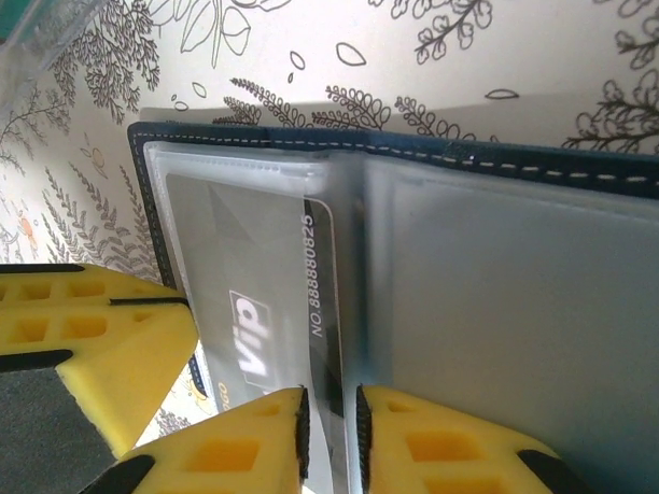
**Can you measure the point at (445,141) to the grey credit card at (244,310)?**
6.3 cm

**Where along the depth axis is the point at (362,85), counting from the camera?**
7.9 cm

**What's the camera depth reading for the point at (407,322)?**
8.2 cm

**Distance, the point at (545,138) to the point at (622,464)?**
5.2 cm

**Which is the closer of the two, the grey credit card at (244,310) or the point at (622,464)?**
the point at (622,464)

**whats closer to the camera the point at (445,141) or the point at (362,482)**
the point at (445,141)

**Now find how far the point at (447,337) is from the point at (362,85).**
5.0 cm

